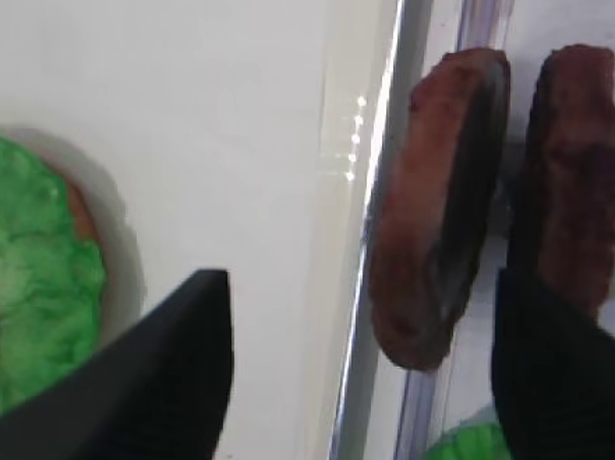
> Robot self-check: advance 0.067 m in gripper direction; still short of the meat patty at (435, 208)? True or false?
false
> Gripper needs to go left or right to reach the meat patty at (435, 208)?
right
